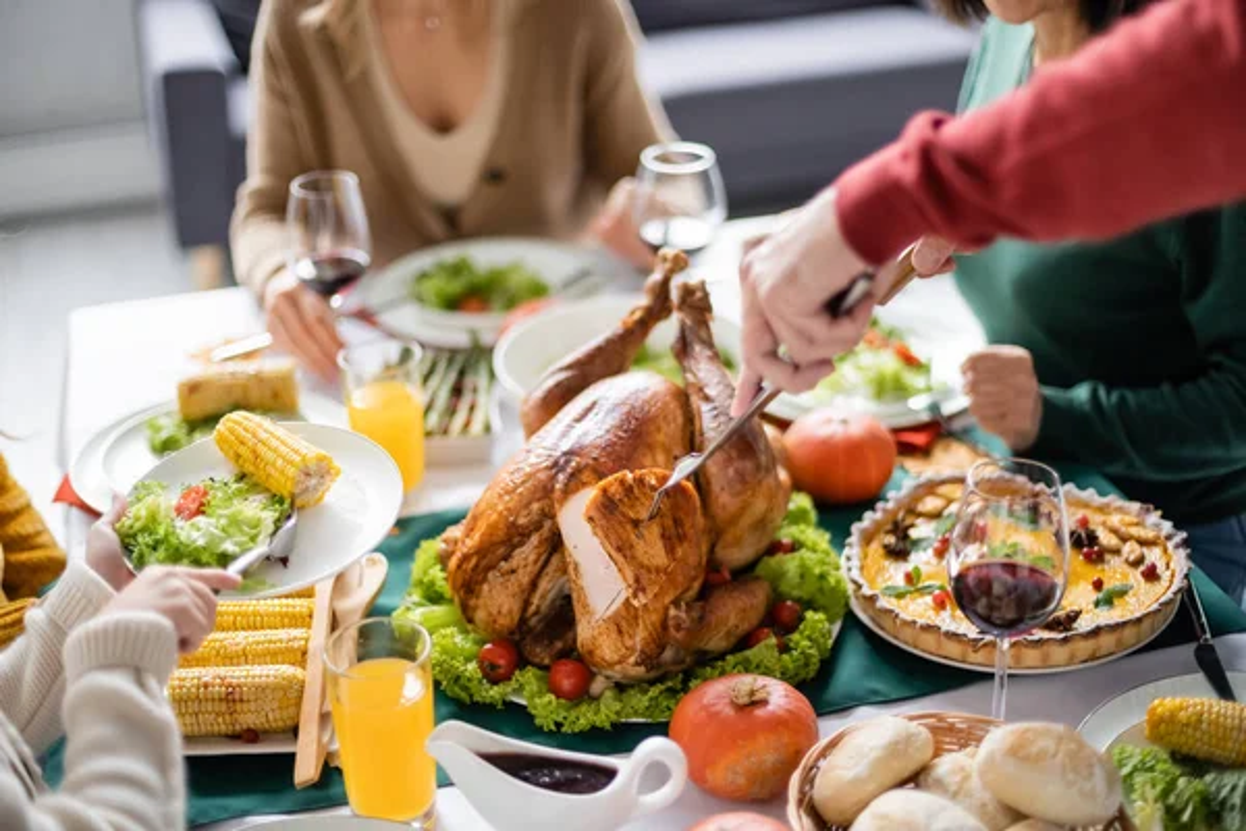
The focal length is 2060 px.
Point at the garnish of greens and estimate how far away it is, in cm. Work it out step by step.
Pixel: (636, 699)
Opposite edges: (432, 665), (844, 611)
Size in the image = sqrt((844 - 432)^2 + (665 - 611)^2) = 416 px
True size: about 35.6 cm
Depth = focal length * true size / size in the image = 2060 * 35.6 / 416 = 176.3 cm
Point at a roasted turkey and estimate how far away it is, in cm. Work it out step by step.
Pixel: (601, 497)
Opposite edges: (547, 663), (705, 289)
Size in the image = sqrt((705 - 547)^2 + (663 - 289)^2) = 406 px
True size: about 35.1 cm
Depth = focal length * true size / size in the image = 2060 * 35.1 / 406 = 178.1 cm
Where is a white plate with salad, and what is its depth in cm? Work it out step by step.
Pixel: (252, 512)
Opposite edges: (117, 524), (401, 501)
Size in the image = sqrt((401 - 117)^2 + (524 - 501)^2) = 285 px
True size: about 23.1 cm
Depth = focal length * true size / size in the image = 2060 * 23.1 / 285 = 167.0 cm
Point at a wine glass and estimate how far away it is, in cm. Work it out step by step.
Pixel: (1010, 553)
Opposite edges: (997, 717), (1016, 460)
Size in the image = sqrt((1016 - 997)^2 + (717 - 460)^2) = 258 px
True size: about 19.9 cm
Depth = focal length * true size / size in the image = 2060 * 19.9 / 258 = 158.9 cm
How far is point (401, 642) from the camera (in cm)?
162.9
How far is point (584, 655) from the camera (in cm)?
173.9
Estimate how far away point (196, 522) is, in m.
1.635
